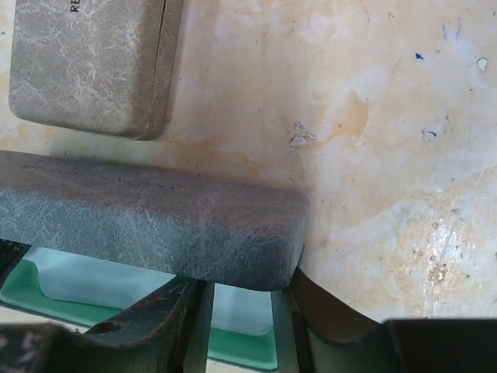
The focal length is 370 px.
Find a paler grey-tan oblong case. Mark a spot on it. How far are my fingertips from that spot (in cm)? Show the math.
Where the fingertips would meet: at (243, 256), depth ≈ 14.9 cm
Paler grey-tan oblong case: at (94, 40), depth ≈ 15.4 cm
Ahead = object depth - fingertip depth = 15.4 - 14.9 = 0.5 cm
Right of the fingertips ≈ -6.3 cm
Down from the fingertips ≈ -9.1 cm
Distance = sqrt(ahead^2 + right^2 + down^2) = sqrt(0.5^2 + (-6.3)^2 + (-9.1)^2) = 11.1 cm
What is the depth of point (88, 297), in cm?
19.9
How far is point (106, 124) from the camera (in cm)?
15.6
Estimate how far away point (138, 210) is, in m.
0.116
